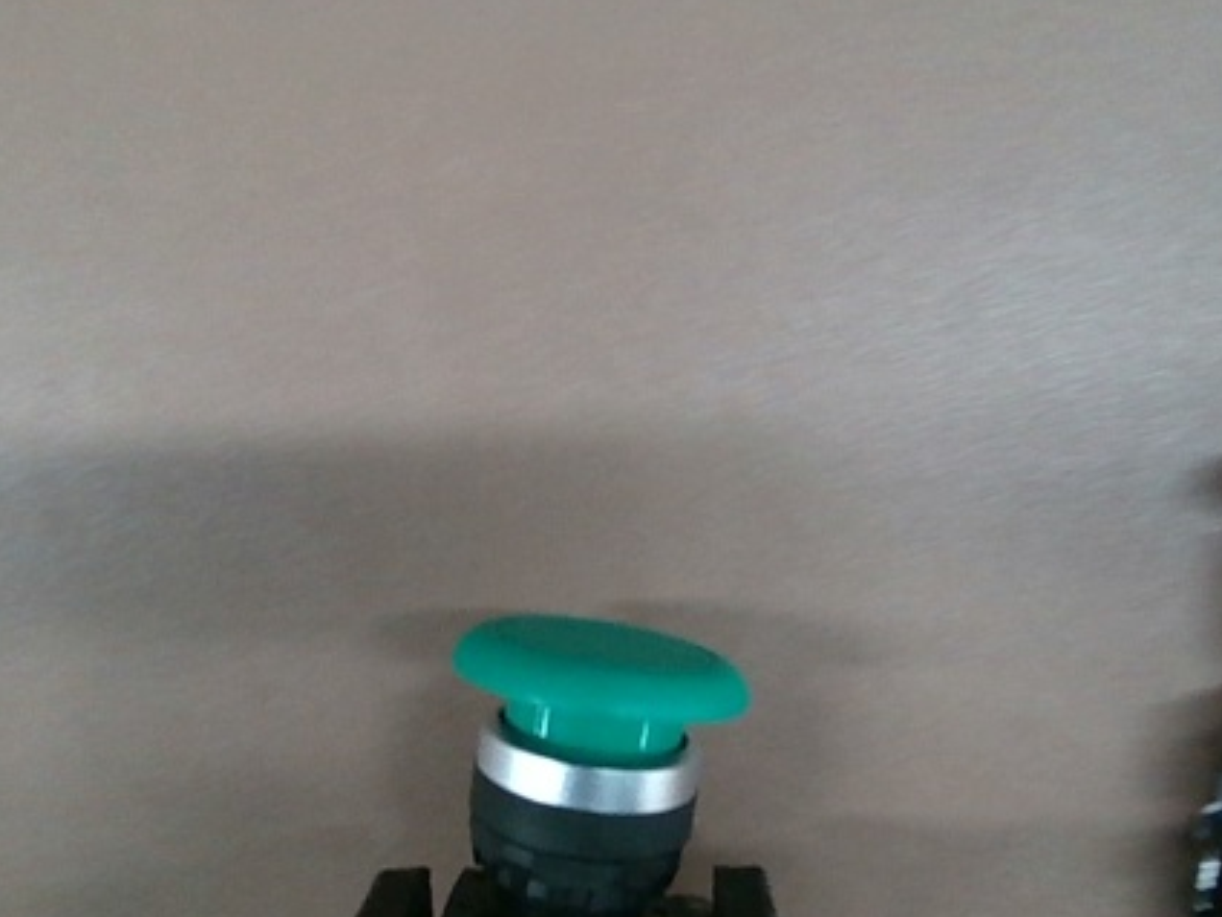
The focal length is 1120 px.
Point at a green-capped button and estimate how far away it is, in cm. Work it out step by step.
Location: (600, 690)
Edge pixels: (460, 672), (739, 712)
Span in pixels = sqrt((739 - 460)^2 + (712 - 672)^2) = 282 px
Physical span: about 3.5 cm
Depth = focal length * physical span / span in pixels = 1120 * 3.5 / 282 = 13.9 cm
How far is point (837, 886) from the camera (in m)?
0.18
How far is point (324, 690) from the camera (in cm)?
17.6
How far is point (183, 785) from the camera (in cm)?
17.8
